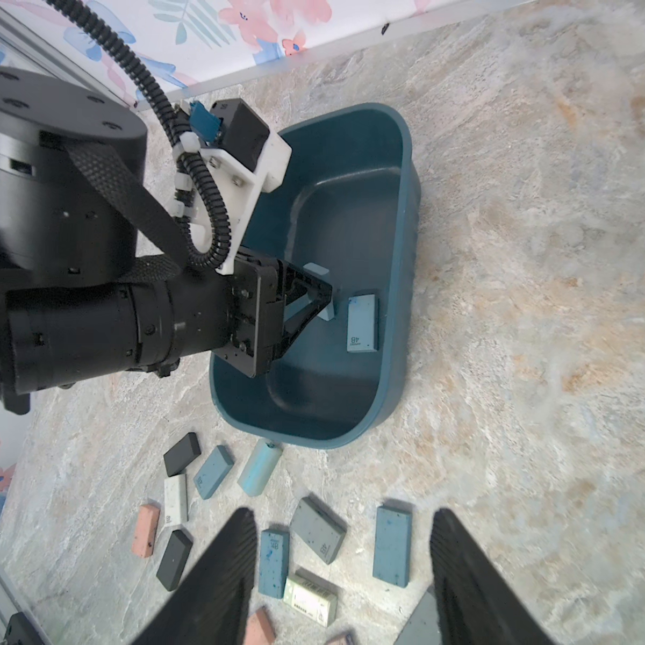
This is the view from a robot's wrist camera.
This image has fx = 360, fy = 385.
<question>Viewing this image upside down (turned, not mirrored), which side of the marble is the light blue eraser located at (x=216, y=466) on, right or left?</question>
<answer>right</answer>
<question>If this photo were mirrored by mistake, on which side of the pale grey block eraser located at (x=363, y=303) would the marble appear, left or right?</question>
<answer>left</answer>
<question>If x increases rightward in the image, is the image x of the pale grey block eraser located at (x=363, y=303) minus the image x of the white eraser located at (x=177, y=482) positive or negative?</question>
<answer>positive</answer>
<question>Which edge of the white eraser located at (x=177, y=482), right or left as the camera sees it, should a person grab to hold it at the end nearest the gripper?</question>
<answer>right</answer>
